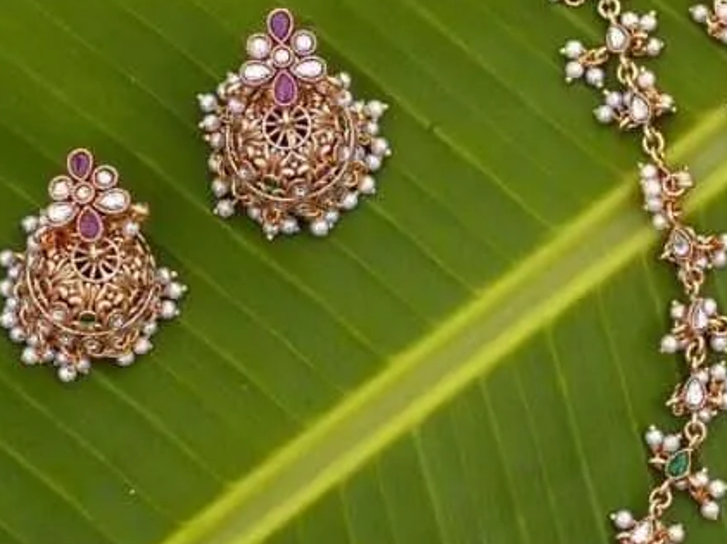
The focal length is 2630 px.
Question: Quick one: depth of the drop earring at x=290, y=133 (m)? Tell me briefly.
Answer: Somewhere near 0.354 m.

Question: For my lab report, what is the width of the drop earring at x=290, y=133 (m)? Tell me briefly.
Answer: 0.024 m

